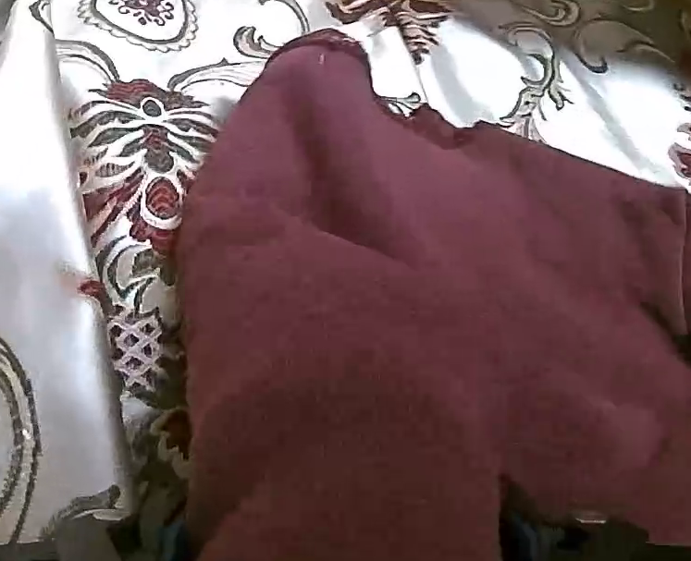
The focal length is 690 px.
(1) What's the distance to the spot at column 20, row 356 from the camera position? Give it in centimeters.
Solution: 16.1 cm
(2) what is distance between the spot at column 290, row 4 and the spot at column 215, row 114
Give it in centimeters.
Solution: 14.0 cm
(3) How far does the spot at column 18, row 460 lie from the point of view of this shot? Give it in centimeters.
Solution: 14.5 cm
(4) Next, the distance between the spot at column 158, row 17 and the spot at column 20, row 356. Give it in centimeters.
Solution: 21.7 cm
